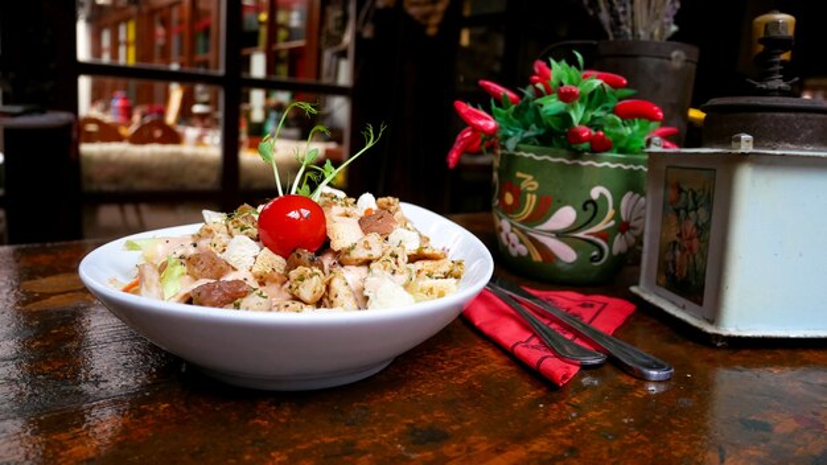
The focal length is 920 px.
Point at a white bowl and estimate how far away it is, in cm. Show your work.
Location: (288, 333)
Endpoints: (114, 313), (459, 313)
Apparent span = 459 − 114 = 345 px
Physical span ≈ 17.2 cm
Distance = focal length × physical span ÷ apparent span = 920 × 17.2 ÷ 345 = 45.9 cm
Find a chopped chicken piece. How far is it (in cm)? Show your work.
Location: (385, 292)
Endpoints: (365, 283), (412, 303)
Apparent span = √((412 − 365)² + (303 − 283)²) = 51 px
Physical span ≈ 2.8 cm
Distance = focal length × physical span ÷ apparent span = 920 × 2.8 ÷ 51 = 50.5 cm
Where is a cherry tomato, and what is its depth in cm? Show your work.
Location: (292, 225)
Endpoints: (259, 225), (326, 225)
Apparent span = 326 − 259 = 67 px
Physical span ≈ 3.9 cm
Distance = focal length × physical span ÷ apparent span = 920 × 3.9 ÷ 67 = 53.6 cm
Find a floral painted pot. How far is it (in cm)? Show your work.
Location: (568, 212)
Endpoints: (493, 208), (644, 215)
Apparent span = √((644 − 493)² + (215 − 208)²) = 151 px
Physical span ≈ 12.3 cm
Distance = focal length × physical span ÷ apparent span = 920 × 12.3 ÷ 151 = 74.9 cm
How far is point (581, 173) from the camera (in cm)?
73.8
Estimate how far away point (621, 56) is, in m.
0.833
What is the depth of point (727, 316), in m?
0.614
